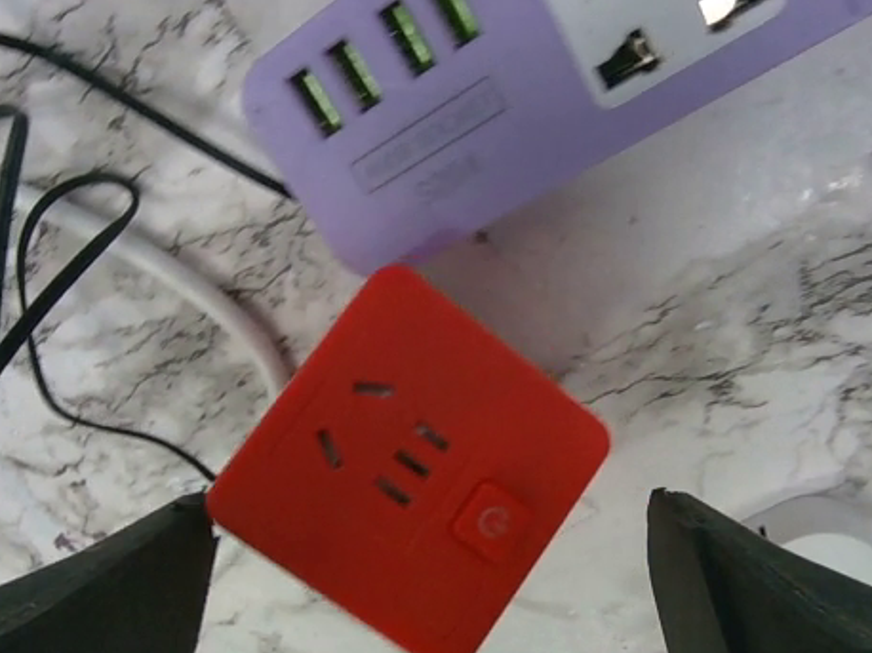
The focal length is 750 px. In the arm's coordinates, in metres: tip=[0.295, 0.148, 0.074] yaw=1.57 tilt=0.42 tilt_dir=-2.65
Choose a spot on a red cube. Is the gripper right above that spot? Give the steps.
Red cube: pixel (412, 465)
Going straight down, the gripper lands at: (435, 514)
Error right in the picture ≈ -0.003 m
Error up in the picture ≈ 0.014 m
Picture right, in the arm's axes = (cos(yaw), sin(yaw)) = (cos(1.57), sin(1.57)) = (0.001, 1.000)
Picture up, in the arm's axes = (-sin(yaw), cos(yaw)) = (-1.000, 0.001)
Move = error right × picture right + error up × picture up = -0.003 × (0.001, 1.000) + 0.014 × (-1.000, 0.001) = (-0.014, -0.003) m
New position = tip + move = (0.295, 0.148) + (-0.014, -0.003) = (0.281, 0.145) m
Length of the move = √((-0.014)² + (-0.003)²) = 0.014 m
Lined up (within 0.02 m)? 0.014 < 0.02, so yes
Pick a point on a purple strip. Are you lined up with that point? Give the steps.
Purple strip: pixel (574, 69)
Going straight down, the gripper lands at: (435, 514)
Error right in the picture ≈ 0.021 m
Error up in the picture ≈ 0.079 m
Picture right, in the arm's axes = (cos(yaw), sin(yaw)) = (cos(1.57), sin(1.57)) = (0.001, 1.000)
Picture up, in the arm's axes = (-sin(yaw), cos(yaw)) = (-1.000, 0.001)
Move = error right × picture right + error up × picture up = 0.021 × (0.001, 1.000) + 0.079 × (-1.000, 0.001) = (-0.079, 0.021) m
New position = tip + move = (0.295, 0.148) + (-0.079, 0.021) = (0.216, 0.169) m
Length of the move = √((-0.079)² + 0.021²) = 0.082 m
Lined up (within 0.02 m)? 0.082 ≥ 0.02, so no
